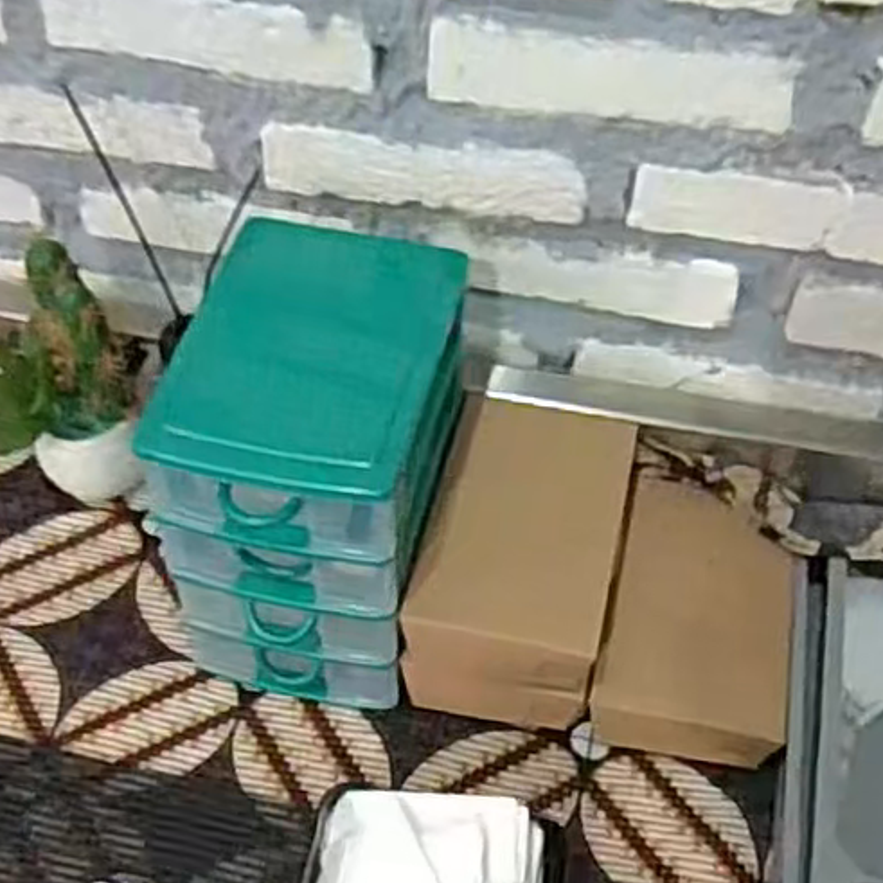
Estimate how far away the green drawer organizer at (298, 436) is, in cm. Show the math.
Endpoints: (342, 227), (242, 688)
True size ≈ 27.8 cm
Size in pixels = √((342 − 242)² + (688 − 227)²) = 472 px
Focal length ≈ 1150 px
Distance from the camera = focal length × true size / size in pixels = 1150 × 27.8 / 472 = 67.7 cm
